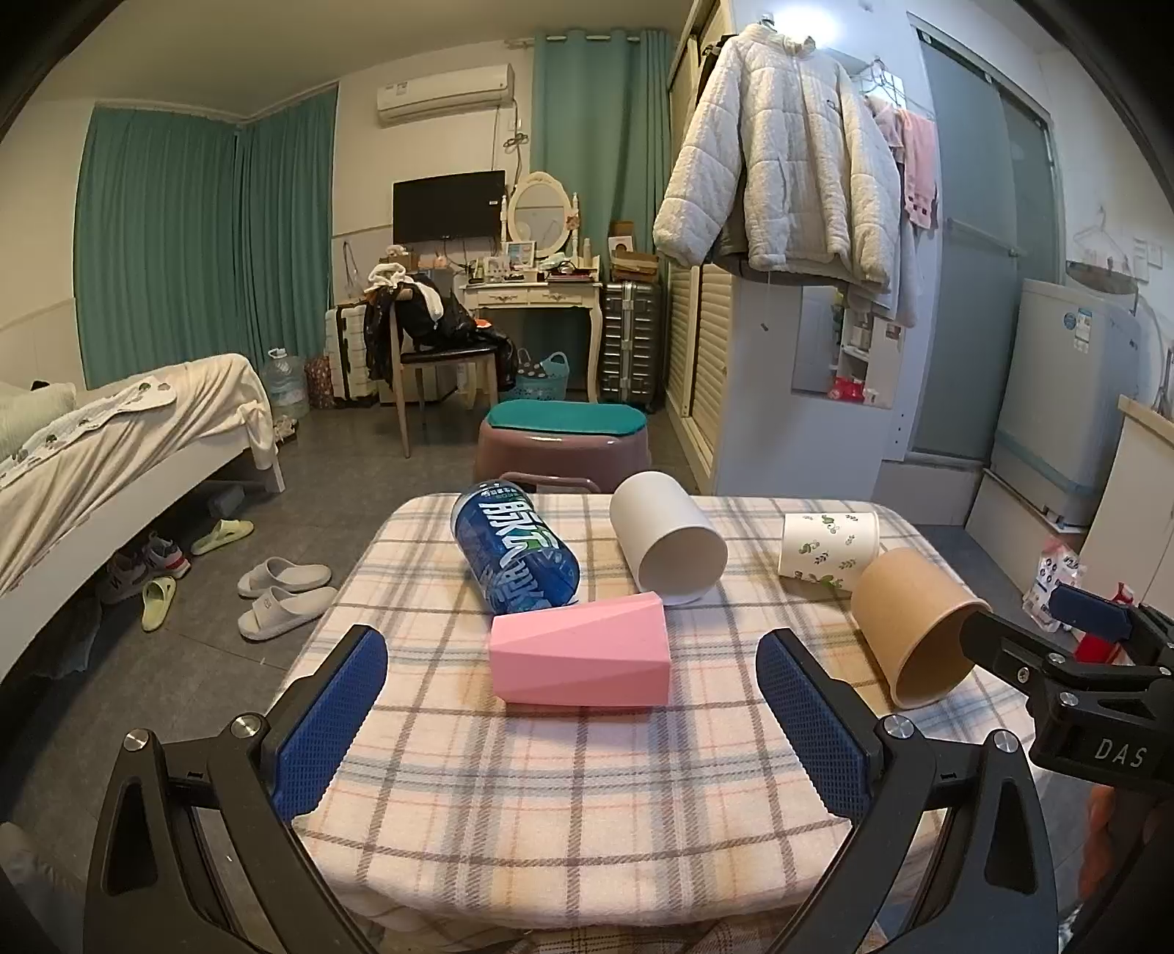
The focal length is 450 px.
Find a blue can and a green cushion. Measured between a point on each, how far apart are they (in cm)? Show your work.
Blue can: pixel (523, 568), depth ≈ 27.9 cm
Green cushion: pixel (515, 415), depth ≈ 86.7 cm
Gap across the image ≈ 22.4 cm
Depth gap = 86.7 - 27.9 = 58.8 cm
Total distance = √(gap across the image² + depth gap²) = √(22.4² + 58.8²) = 62.9 cm
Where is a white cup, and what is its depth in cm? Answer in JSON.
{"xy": [674, 551], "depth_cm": 31.1}
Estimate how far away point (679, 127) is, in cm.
180.0
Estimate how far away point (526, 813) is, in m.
0.185
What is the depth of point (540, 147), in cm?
206.8
